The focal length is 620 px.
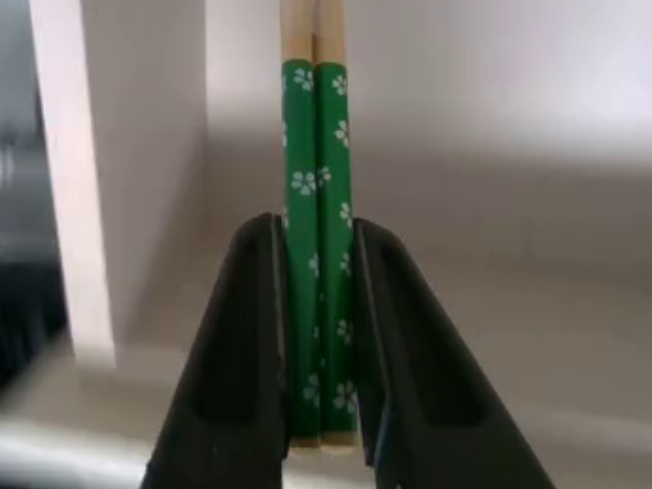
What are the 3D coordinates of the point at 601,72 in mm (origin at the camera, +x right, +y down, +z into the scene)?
(129, -81, 304)

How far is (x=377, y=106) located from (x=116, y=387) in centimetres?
18.9

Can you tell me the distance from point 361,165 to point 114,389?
173 mm

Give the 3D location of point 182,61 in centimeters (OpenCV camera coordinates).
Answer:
(-7.3, -9.2, 30.5)

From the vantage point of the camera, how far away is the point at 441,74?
31.5 centimetres

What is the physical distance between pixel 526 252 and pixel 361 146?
4.21 inches

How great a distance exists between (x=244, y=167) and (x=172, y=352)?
0.121m

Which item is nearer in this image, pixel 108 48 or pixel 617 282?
pixel 108 48

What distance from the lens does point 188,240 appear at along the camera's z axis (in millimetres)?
332

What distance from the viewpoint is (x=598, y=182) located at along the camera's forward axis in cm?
32.7

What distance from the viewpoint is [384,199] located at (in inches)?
13.52

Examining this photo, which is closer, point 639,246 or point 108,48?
point 108,48

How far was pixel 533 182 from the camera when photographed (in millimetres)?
331

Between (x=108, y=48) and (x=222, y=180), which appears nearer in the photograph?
(x=108, y=48)

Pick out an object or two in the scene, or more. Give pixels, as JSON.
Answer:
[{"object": "chopsticks", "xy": [312, 140]}]

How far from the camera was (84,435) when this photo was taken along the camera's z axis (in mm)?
230

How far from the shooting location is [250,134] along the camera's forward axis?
1.116 ft

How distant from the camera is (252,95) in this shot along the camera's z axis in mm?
333
